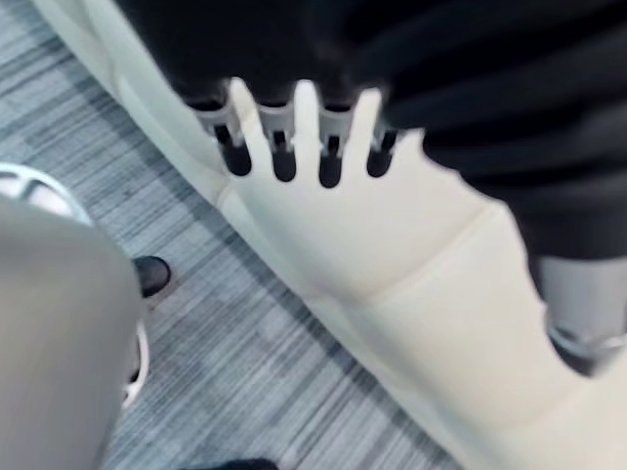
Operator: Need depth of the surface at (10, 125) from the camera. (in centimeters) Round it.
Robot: 58 cm
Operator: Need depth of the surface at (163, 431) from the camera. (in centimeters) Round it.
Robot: 53 cm
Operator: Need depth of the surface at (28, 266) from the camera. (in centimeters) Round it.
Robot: 17 cm
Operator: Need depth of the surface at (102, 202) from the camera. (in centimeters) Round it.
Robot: 58 cm
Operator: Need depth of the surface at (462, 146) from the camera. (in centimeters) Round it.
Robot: 7 cm
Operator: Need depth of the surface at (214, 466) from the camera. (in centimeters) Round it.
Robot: 54 cm
